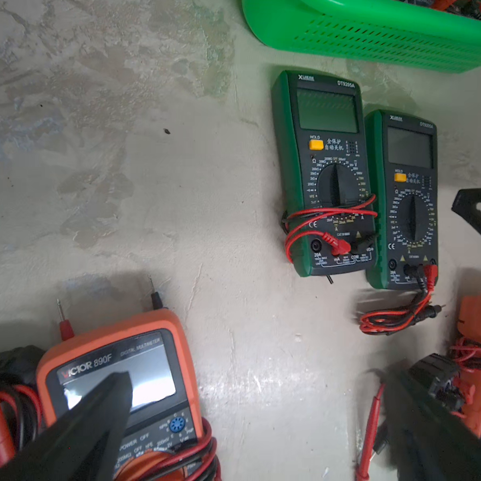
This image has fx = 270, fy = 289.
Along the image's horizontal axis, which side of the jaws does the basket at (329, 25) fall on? right
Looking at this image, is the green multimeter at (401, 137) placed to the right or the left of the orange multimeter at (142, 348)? right
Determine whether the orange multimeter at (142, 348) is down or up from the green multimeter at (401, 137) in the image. down
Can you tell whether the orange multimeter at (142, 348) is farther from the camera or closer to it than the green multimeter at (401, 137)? closer
